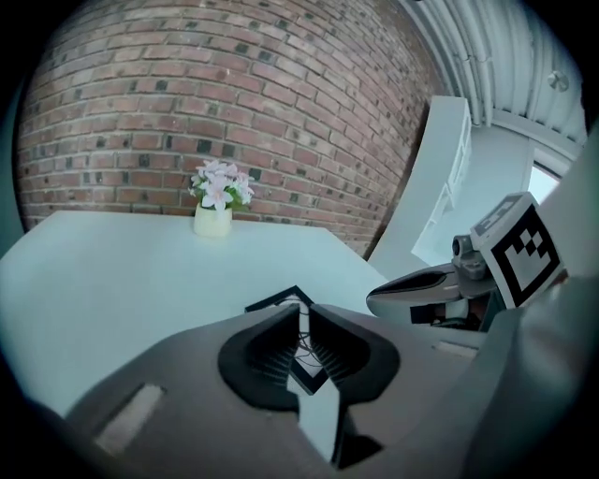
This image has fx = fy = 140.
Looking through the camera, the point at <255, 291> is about 24.1cm away.
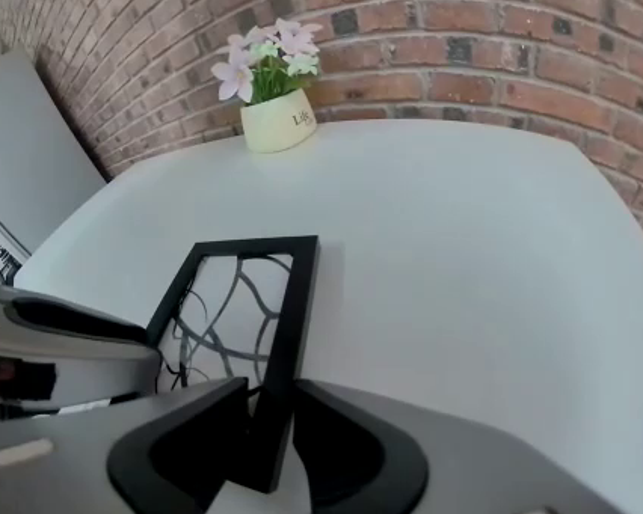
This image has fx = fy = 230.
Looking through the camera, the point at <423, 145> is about 27.6cm away.
